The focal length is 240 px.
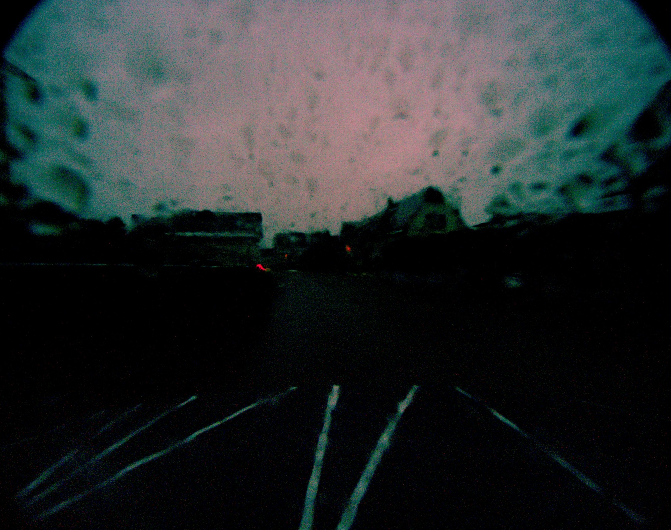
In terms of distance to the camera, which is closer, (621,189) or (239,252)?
(621,189)

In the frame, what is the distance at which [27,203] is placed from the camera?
8.05 meters

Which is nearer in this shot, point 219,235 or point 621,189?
point 621,189

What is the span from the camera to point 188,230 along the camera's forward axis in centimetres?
2990

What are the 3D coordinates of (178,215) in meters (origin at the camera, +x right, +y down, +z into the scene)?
(-21.93, -7.25, 32.58)

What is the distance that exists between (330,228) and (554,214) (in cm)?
3670

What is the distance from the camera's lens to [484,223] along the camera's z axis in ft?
147

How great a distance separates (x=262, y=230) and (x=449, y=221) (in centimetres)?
2380

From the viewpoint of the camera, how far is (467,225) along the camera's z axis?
22.1m

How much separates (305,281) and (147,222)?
120ft

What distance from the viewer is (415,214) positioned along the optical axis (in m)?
21.5

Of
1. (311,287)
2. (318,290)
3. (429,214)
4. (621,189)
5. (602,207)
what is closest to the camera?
(602,207)

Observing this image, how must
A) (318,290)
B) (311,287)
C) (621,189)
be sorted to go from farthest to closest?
(311,287), (318,290), (621,189)

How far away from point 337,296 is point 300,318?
4.91 meters

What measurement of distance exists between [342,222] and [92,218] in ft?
163

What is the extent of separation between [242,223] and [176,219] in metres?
8.35

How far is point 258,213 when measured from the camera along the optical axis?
3690 cm

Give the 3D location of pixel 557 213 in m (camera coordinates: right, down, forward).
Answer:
(33.00, -8.09, 35.24)

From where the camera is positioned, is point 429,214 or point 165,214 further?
point 165,214

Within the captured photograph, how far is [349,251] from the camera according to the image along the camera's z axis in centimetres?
3993

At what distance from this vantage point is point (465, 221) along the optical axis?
2202 cm

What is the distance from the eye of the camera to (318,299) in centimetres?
1174

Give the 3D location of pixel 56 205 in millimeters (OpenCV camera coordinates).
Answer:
(-10692, -2352, 8981)
